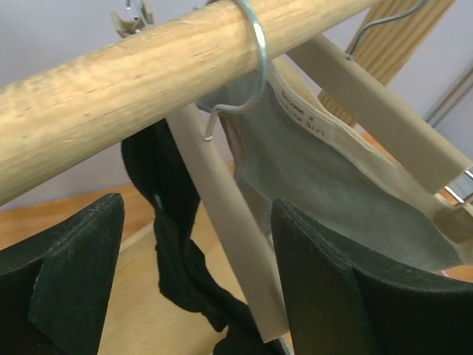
How much lateral travel brings the tool tip in line with the wooden rod near (82, 110), in cm? Return JSON. Positive means left. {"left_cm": 2.8}
